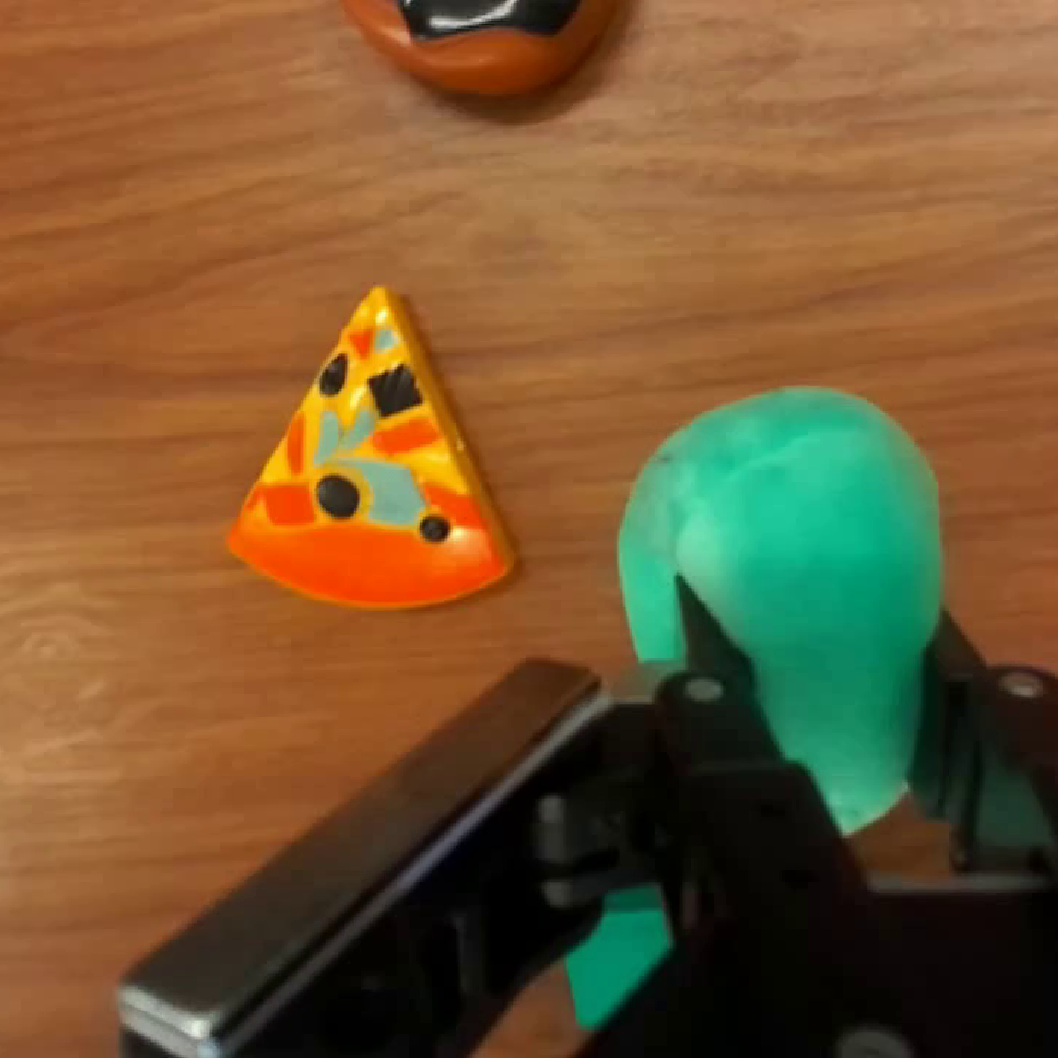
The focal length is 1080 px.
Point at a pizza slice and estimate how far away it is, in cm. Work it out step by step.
Location: (368, 526)
Edges: (294, 414), (505, 536)
Apparent size = sqrt((505 - 294)^2 + (536 - 414)^2) = 244 px
True size: about 5.2 cm
Depth = focal length * true size / apparent size = 1080 * 5.2 / 244 = 23.0 cm
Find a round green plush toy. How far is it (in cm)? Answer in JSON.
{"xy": [786, 504], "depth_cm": 15.2}
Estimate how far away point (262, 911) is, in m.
0.090
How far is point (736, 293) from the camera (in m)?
0.230
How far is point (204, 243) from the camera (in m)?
0.245
